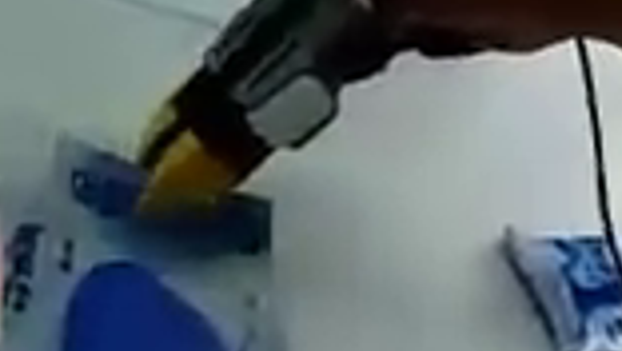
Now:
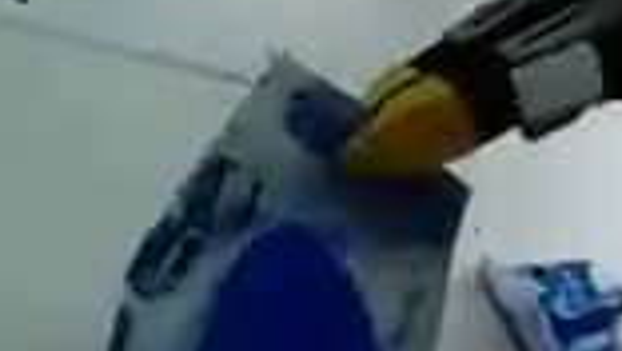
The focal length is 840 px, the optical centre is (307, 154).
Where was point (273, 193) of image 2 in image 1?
moved
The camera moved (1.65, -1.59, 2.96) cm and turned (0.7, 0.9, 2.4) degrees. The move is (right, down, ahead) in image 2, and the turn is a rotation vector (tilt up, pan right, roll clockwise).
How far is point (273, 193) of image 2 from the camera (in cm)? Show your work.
In image 1: it moved, so can't triangulate
Depth by eye ≈ 28.7 cm
